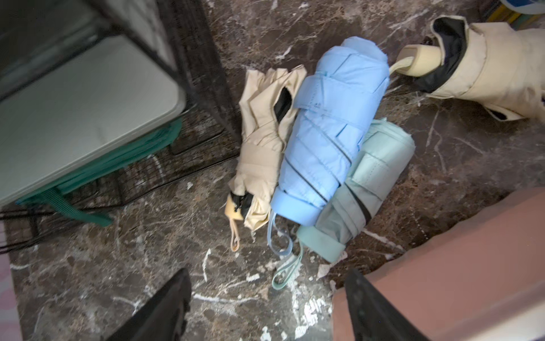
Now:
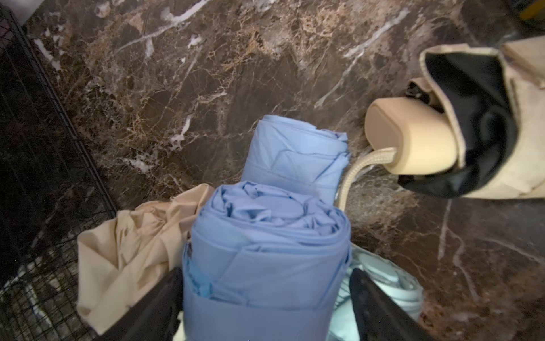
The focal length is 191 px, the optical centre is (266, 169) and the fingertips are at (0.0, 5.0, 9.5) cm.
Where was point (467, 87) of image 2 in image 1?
[449, 32]
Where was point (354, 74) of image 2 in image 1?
[394, 37]
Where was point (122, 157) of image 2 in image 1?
[240, 63]
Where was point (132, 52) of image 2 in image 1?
[263, 5]
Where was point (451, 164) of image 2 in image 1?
[438, 64]
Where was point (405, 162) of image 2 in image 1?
[416, 63]
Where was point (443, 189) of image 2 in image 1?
[433, 78]
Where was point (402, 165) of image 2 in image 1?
[415, 65]
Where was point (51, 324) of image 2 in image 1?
[159, 165]
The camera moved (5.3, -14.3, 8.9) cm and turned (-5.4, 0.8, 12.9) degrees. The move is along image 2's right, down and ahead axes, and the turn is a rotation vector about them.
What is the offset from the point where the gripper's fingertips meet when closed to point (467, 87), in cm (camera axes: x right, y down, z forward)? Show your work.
Match in image 1: (449, 32)
Lens distortion: small, but non-square pixels can throw off triangulation
Depth by eye ≈ 8.6 cm
Right of the camera ≈ 9.1 cm
Down from the camera ≈ -3.5 cm
From the fingertips = (right, down, depth) - fingertips = (9.1, -3.5, 8.6) - (0.0, 5.0, 9.5) = (9.1, -8.5, -0.9) cm
Between the fingers? no
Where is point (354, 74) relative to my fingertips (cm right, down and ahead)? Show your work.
Match in image 1: (394, 37)
Lens distortion: small, but non-square pixels can throw off triangulation
Depth by eye ≈ 13.1 cm
Right of the camera ≈ 6.1 cm
Down from the camera ≈ -6.2 cm
From the fingertips = (right, down, depth) - fingertips = (6.1, -6.2, 13.1) - (0.0, 5.0, 9.5) = (6.1, -11.2, 3.6) cm
Between the fingers? no
